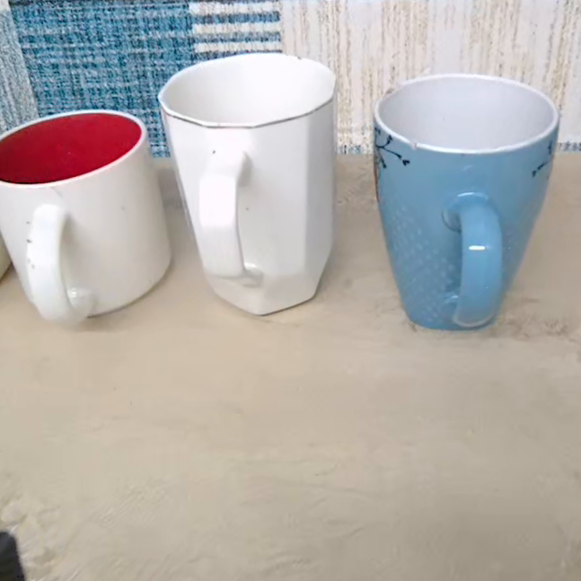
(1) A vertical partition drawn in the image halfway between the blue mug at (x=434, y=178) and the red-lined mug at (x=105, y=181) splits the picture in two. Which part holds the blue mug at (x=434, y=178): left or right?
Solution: Right.
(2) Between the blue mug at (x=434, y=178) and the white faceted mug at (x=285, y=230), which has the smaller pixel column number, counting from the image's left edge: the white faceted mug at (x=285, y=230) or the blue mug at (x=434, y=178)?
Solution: The white faceted mug.
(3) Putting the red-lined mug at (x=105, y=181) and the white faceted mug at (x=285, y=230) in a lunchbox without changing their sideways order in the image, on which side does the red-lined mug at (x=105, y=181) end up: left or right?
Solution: Left.
